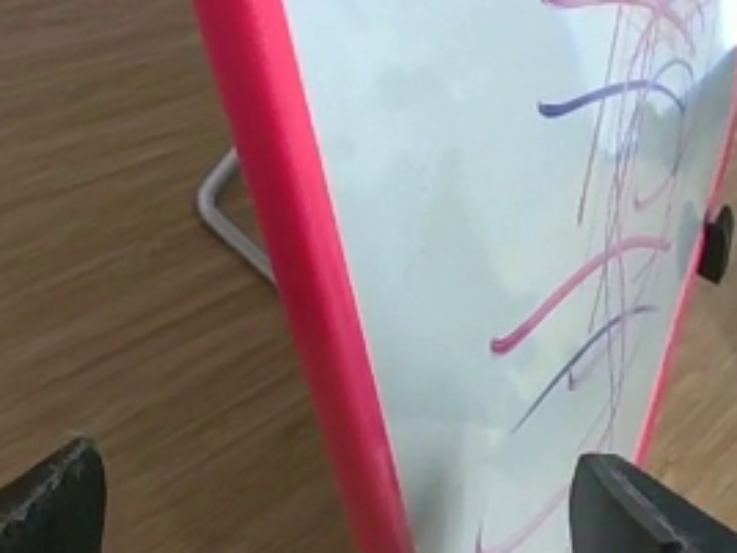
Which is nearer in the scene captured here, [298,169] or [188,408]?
[298,169]

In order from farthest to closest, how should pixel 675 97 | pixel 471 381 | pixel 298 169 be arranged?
pixel 675 97, pixel 471 381, pixel 298 169

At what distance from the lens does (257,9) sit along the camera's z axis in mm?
97

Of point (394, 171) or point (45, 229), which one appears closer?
point (394, 171)

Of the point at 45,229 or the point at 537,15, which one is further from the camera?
the point at 45,229

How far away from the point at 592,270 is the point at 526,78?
0.07m

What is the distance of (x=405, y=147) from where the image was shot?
0.420 ft

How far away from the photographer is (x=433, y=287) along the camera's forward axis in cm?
14.3

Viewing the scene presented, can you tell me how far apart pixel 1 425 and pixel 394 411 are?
13.6 centimetres

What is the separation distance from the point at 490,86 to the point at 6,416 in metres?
0.15

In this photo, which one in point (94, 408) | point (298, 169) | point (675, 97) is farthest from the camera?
point (675, 97)

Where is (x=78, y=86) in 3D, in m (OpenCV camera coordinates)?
(-0.077, -0.050, 0.288)

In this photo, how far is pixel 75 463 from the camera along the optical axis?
5.37 inches

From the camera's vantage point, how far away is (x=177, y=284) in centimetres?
28.6

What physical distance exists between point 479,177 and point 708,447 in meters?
0.29

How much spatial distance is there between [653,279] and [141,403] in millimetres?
145

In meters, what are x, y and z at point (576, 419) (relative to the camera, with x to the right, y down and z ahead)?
(0.045, 0.031, 0.235)

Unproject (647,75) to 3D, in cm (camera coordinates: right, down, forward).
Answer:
(6.4, -4.6, 24.9)

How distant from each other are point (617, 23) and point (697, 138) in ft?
0.43

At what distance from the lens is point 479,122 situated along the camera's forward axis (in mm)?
150

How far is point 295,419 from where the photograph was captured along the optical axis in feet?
0.96

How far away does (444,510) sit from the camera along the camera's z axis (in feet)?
0.52

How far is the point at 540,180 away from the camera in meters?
0.18
